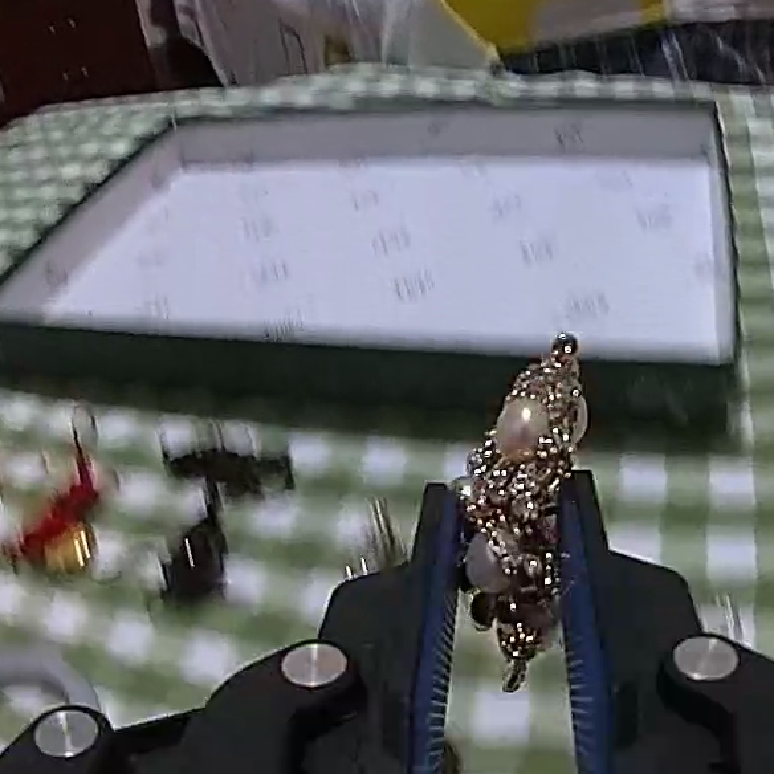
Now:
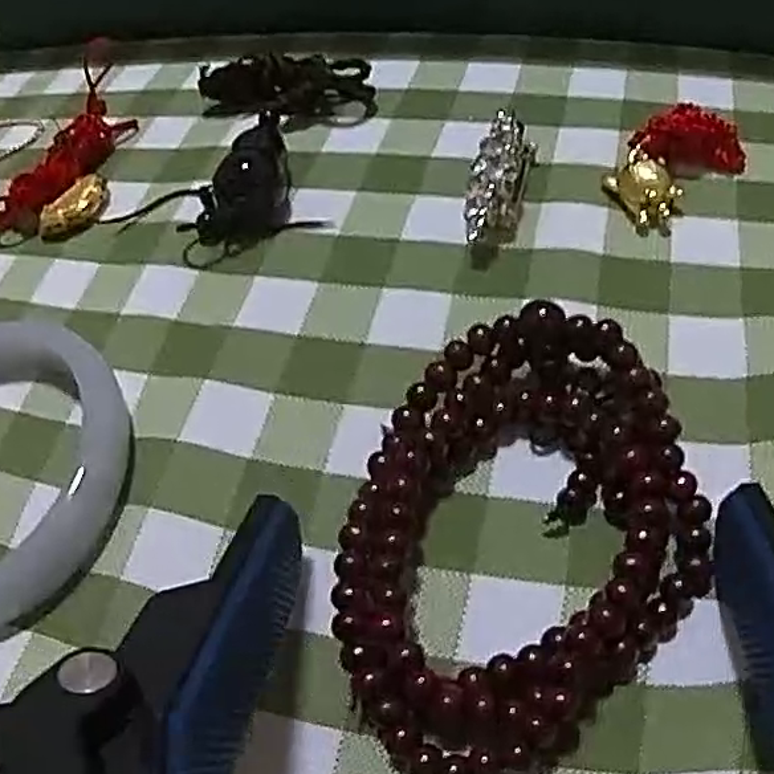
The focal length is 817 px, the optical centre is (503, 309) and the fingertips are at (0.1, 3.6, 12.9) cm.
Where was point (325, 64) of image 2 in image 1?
[253, 455]
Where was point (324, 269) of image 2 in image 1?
[243, 627]
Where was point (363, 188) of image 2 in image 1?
[277, 558]
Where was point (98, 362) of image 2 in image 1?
[85, 689]
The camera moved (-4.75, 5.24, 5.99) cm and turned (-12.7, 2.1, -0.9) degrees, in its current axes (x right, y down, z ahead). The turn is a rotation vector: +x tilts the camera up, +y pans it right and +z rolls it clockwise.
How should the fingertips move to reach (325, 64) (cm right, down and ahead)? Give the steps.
Match in image 1: (253, 455)
Lens distortion: too large to triangulate
Depth ≈ 20.5 cm
Right of the camera ≈ -4.7 cm
Down from the camera ≈ -6.5 cm
Offset = (right, down, depth) - fingertips = (-4.7, -6.5, 20.5) - (0.1, 3.6, 12.9) = (-4.8, -10.1, 7.6) cm
Would closing now pinch that exact spot? no
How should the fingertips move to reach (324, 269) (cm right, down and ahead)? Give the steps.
Match in image 1: (243, 627)
Lens distortion: too large to triangulate
Depth ≈ 16.9 cm
Right of the camera = (x - centre x) · depth / focal length = (324 - 503) · 16.9 / 817 = -3.7 cm
Down from the camera = (y - centre y) · depth / focal length = (269 - 309) · 16.9 / 817 = -0.8 cm
Offset = (right, down, depth) - fingertips = (-3.7, -0.8, 16.9) - (0.1, 3.6, 12.9) = (-3.8, -4.4, 4.0) cm
Would closing now pinch that exact spot? no
